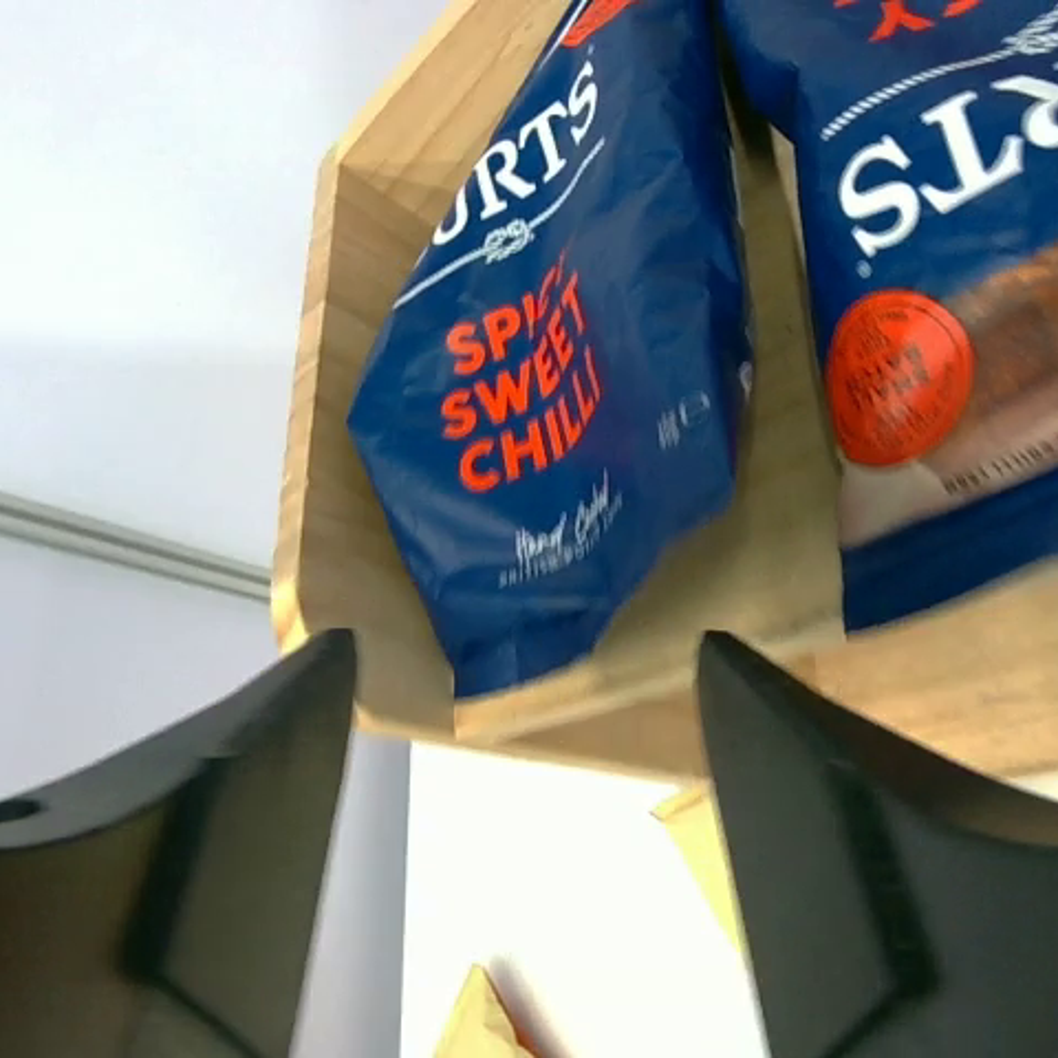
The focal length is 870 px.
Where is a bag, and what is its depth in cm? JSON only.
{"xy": [556, 386], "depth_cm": 19.0}
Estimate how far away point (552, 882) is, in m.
0.767
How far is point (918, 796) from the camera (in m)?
0.078
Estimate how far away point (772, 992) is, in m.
0.107
